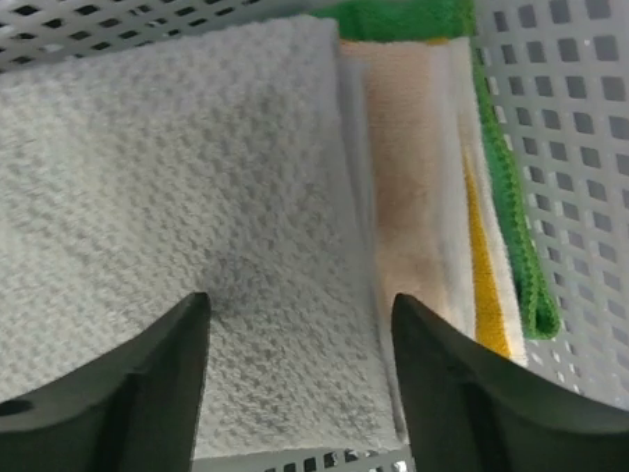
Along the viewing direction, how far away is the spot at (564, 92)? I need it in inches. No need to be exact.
6
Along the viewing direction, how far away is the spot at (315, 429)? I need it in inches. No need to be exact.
7
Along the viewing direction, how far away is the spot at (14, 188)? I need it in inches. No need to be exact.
6
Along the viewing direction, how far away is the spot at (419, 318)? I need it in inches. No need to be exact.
5
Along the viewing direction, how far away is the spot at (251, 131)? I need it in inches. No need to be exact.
5
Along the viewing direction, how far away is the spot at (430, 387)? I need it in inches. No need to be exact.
4
